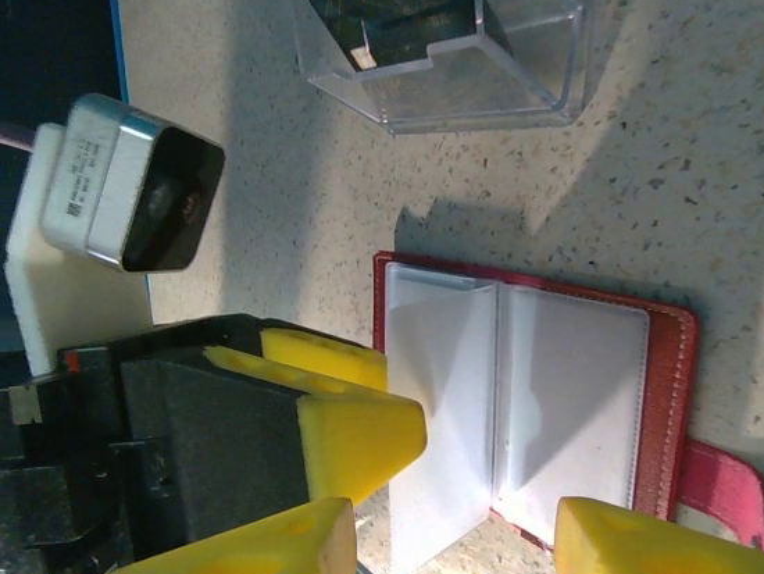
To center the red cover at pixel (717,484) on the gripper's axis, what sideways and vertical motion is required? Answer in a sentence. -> The in-plane displacement from the gripper axis to the red cover at pixel (717,484) amounts to 78 millimetres to the right and 40 millimetres down.
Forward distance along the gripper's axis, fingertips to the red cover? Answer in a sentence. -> The approach depth from the fingertips to the red cover is about 53 millimetres.
